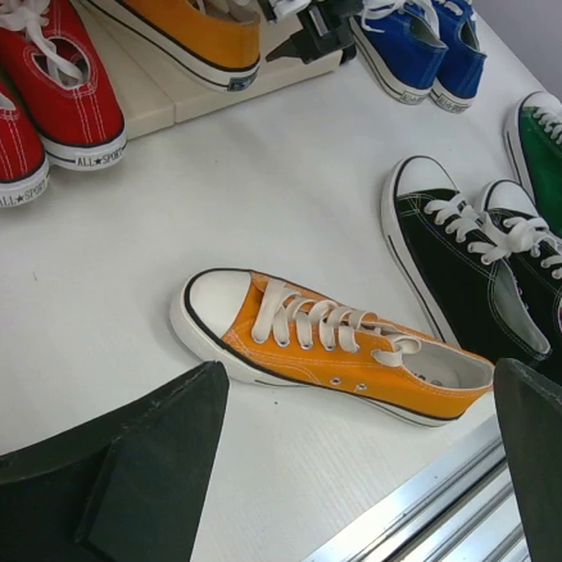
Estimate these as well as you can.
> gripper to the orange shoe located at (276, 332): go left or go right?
Relative to the gripper, the orange shoe located at (276, 332) is on the left.
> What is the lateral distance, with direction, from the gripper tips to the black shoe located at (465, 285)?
With respect to the gripper tips, the lateral displacement of the black shoe located at (465, 285) is 9 cm to the right.
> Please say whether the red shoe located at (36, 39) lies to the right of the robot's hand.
no
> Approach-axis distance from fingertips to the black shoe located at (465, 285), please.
The remaining forward travel before the fingers are even with the black shoe located at (465, 285) is 22 cm.
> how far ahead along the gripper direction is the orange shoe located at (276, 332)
Moving straight along its axis, the tool tip reaches the level of the orange shoe located at (276, 332) after 13 cm.
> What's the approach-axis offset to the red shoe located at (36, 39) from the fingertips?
The gripper's remaining advance to be level with the red shoe located at (36, 39) is 30 cm.
